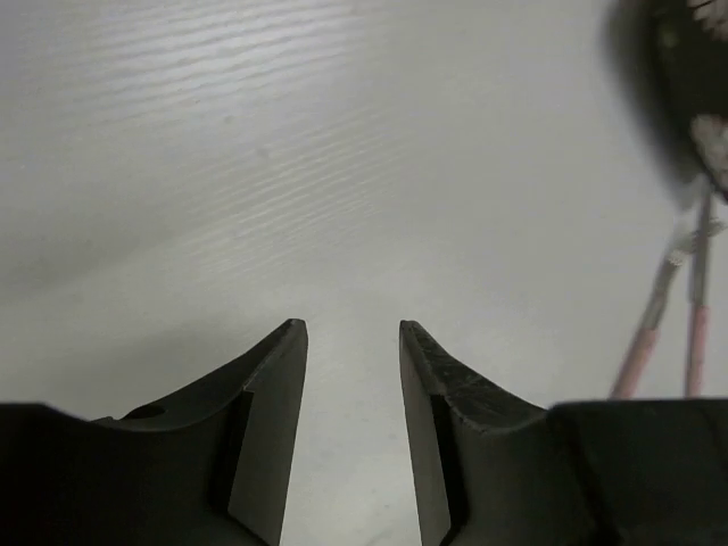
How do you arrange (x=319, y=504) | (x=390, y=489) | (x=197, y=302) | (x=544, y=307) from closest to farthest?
1. (x=197, y=302)
2. (x=319, y=504)
3. (x=390, y=489)
4. (x=544, y=307)

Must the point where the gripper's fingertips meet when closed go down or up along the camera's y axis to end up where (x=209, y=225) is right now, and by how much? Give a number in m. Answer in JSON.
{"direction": "up", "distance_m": 0.038}

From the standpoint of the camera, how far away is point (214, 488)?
6.5 cm

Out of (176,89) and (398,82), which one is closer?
(176,89)

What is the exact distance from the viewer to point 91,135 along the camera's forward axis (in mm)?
158

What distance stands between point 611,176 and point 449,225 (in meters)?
0.136

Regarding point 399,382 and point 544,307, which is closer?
point 399,382

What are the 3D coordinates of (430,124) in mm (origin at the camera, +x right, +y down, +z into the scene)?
(31, -76, 218)

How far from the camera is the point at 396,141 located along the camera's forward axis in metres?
0.212

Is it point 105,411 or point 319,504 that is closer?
point 105,411

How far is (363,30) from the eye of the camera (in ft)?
0.630

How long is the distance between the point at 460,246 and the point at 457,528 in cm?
18.6

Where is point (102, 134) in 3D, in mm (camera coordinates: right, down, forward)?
(-95, -52, 159)

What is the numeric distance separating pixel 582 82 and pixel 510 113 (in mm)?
60

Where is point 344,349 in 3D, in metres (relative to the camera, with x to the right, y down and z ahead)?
(-0.012, 0.036, 0.227)

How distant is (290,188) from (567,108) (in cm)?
17.4

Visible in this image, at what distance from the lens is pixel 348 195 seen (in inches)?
8.15

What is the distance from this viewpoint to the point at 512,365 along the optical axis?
11.46 inches

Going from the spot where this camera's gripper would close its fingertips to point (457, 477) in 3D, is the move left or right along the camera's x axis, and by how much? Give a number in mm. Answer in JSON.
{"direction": "right", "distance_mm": 18}

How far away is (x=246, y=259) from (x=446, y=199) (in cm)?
10.7

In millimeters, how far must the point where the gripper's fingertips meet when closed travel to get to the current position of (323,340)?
74

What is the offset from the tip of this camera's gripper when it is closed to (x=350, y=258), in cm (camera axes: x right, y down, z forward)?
(-0.2, -2.6, 6.6)

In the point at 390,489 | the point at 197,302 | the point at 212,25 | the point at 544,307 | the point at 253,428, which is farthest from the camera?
the point at 544,307

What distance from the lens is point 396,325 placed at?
0.238m

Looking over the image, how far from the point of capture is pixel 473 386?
89mm

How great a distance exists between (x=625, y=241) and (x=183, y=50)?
0.994 feet

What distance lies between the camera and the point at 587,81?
0.857 feet
